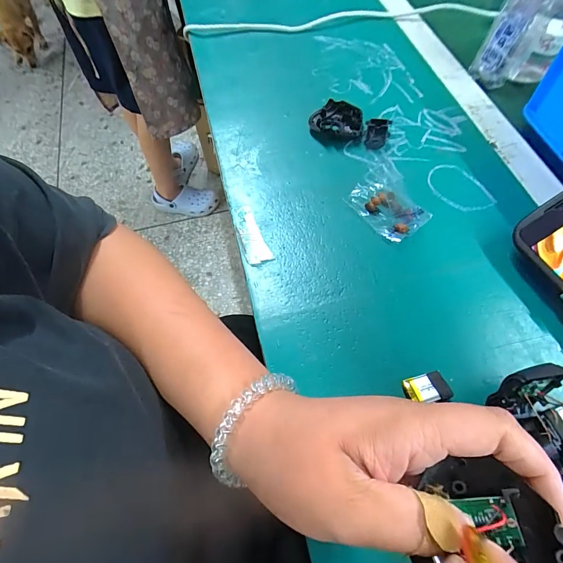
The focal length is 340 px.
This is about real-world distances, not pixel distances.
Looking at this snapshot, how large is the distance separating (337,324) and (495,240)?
18.0 cm

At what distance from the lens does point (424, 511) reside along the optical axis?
12.2 cm

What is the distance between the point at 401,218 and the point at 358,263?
6.6cm

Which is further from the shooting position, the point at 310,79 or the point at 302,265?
the point at 310,79

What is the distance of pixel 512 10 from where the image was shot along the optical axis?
1.292 ft

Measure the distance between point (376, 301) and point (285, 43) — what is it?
422mm

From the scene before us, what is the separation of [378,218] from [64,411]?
29.4cm

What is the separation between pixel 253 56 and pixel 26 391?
51.3cm

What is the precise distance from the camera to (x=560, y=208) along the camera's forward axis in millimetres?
281

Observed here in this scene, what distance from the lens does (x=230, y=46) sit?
19.98 inches

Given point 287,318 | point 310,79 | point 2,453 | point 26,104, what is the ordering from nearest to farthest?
1. point 2,453
2. point 287,318
3. point 310,79
4. point 26,104

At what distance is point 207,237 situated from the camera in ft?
4.050

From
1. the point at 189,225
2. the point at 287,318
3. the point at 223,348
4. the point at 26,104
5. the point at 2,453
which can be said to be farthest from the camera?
the point at 26,104

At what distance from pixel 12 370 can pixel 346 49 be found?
1.766 ft

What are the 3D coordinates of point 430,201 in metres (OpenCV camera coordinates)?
(0.153, -0.083, 0.345)

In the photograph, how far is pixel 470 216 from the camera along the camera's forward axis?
33.6 cm

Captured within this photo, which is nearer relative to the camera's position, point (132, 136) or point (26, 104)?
point (132, 136)

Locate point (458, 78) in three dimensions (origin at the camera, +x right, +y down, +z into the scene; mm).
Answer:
(230, -264, 435)

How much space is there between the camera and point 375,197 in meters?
0.343

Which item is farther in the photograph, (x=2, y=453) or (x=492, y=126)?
(x=492, y=126)

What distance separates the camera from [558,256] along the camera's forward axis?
0.277 m

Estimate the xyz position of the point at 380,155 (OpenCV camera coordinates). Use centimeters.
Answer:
(11.1, -14.1, 37.6)

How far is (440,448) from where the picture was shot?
13.3cm
